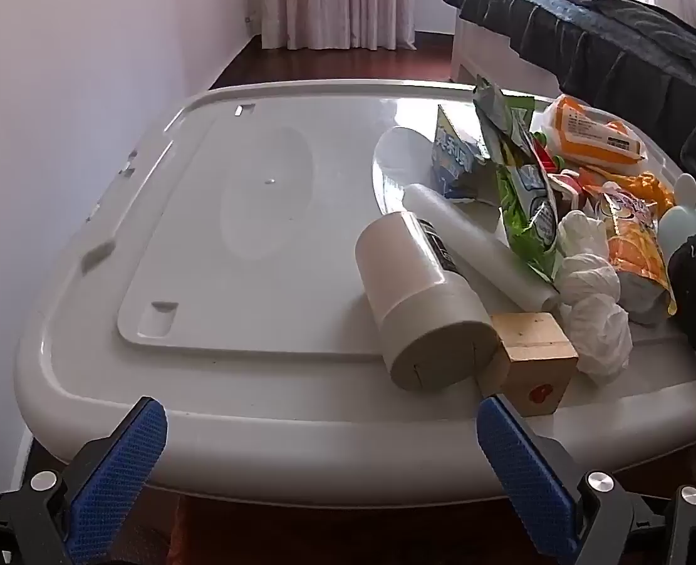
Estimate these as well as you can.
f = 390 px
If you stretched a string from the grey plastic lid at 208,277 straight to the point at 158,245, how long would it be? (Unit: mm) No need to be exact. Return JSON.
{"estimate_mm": 57}
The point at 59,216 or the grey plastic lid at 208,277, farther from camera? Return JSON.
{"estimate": "point at 59,216"}
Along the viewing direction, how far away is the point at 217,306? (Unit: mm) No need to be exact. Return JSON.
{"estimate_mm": 212}
